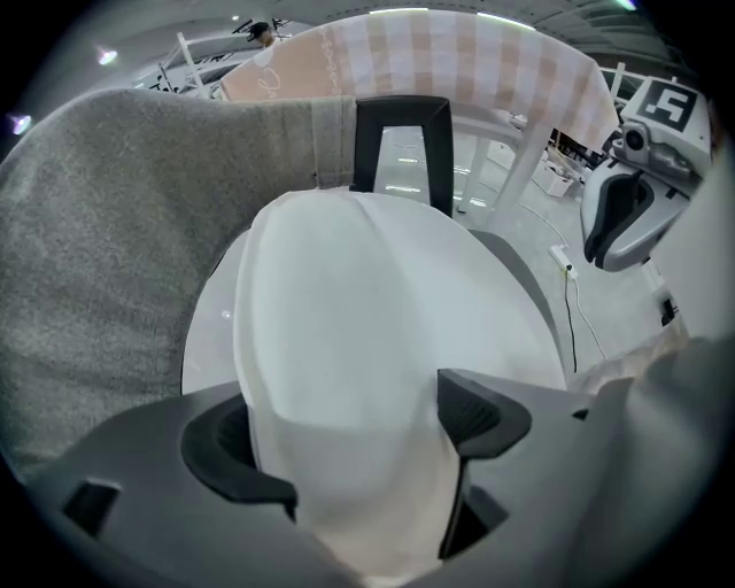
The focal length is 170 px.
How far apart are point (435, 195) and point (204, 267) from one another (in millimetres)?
324

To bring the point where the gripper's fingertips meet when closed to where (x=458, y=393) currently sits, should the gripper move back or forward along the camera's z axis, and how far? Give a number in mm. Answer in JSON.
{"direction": "back", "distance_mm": 43}

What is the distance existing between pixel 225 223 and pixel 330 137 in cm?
15.7

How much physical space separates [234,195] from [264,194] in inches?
1.44

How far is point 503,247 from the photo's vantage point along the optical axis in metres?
0.24

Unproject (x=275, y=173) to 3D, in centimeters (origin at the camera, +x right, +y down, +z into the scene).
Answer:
(-10.9, -14.1, 17.1)

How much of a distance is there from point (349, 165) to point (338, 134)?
0.146ft

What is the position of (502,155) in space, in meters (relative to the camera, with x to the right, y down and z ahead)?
(1.325, -1.320, 1.163)

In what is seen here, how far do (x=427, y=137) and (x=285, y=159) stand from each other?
0.17 metres

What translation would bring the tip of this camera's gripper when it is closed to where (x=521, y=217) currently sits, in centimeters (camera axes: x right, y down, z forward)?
(103.4, -54.6, 76.7)

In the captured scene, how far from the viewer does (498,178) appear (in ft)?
3.73

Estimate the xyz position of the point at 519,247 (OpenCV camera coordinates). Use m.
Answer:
(0.876, -0.250, 0.785)

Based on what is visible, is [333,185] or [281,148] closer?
[281,148]

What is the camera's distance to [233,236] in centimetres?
17.6

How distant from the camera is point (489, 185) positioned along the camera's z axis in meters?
1.07

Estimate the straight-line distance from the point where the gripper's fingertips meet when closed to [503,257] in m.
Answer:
0.27

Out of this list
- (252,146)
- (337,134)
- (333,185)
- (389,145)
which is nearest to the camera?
(252,146)

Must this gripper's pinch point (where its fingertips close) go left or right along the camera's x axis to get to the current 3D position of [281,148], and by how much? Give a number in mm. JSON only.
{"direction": "left", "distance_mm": 104}

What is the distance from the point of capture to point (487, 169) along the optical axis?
1200 mm

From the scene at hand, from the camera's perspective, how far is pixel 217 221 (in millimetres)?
151

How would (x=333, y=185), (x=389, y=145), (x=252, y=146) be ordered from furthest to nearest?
(x=389, y=145) → (x=333, y=185) → (x=252, y=146)

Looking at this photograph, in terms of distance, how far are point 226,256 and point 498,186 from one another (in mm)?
1746

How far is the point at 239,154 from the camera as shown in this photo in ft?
0.43

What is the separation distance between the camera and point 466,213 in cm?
95.3

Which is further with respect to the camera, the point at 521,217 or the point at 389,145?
the point at 389,145

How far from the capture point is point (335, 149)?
0.18 m
